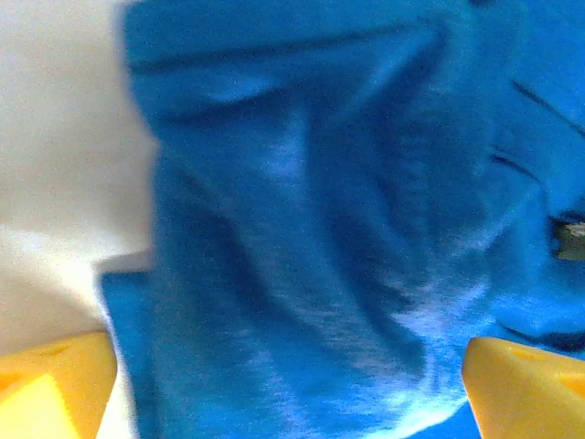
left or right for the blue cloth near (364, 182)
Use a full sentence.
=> The lateral correction needed for the blue cloth near (364, 182) is to the right.
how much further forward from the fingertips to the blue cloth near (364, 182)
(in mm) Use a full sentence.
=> Counting only the direction the gripper points, the blue cloth near (364, 182) is ahead of the jaw tips by 14 millimeters.
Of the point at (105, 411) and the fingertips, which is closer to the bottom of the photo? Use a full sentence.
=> The point at (105, 411) is nearer the bottom of the photo than the fingertips.
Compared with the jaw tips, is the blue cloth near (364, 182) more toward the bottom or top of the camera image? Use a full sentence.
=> The blue cloth near (364, 182) is nearer the top of the camera image than the jaw tips.
